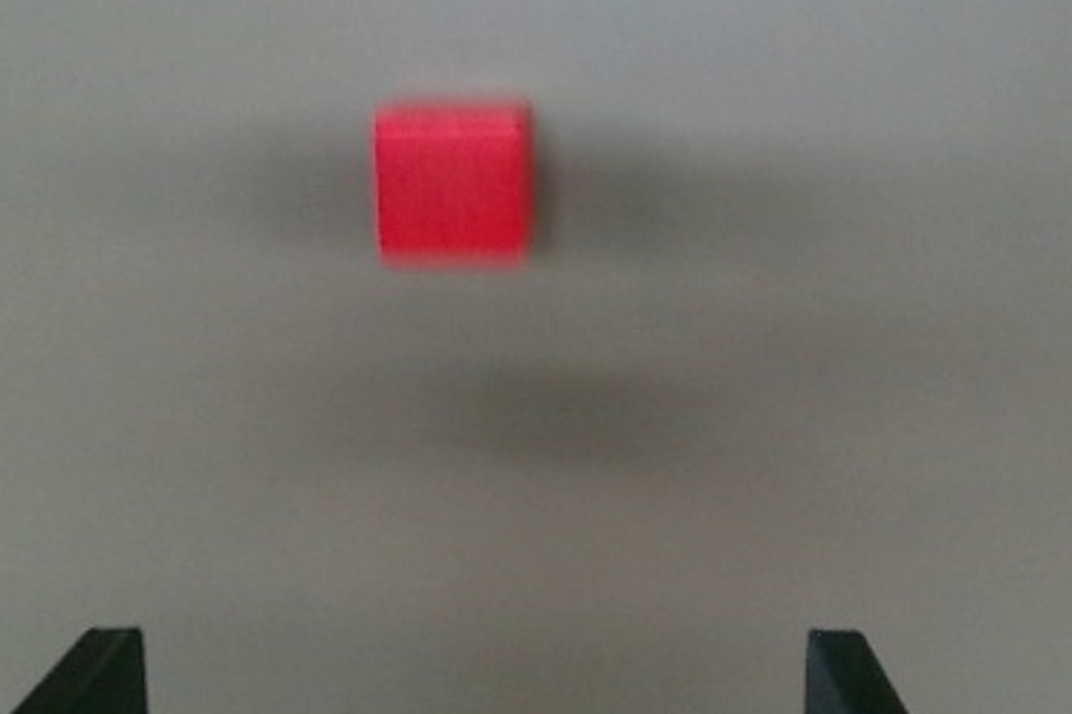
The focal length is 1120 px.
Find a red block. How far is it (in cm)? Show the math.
Pixel: (455, 160)
Endpoints: (377, 183), (533, 183)
Size in the image = 533 - 377 = 156 px
True size ~ 5.1 cm
Distance from the camera = focal length * true size / size in the image = 1120 * 5.1 / 156 = 36.6 cm
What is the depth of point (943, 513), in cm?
42.9
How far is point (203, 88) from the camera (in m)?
0.406
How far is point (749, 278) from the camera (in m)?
0.412
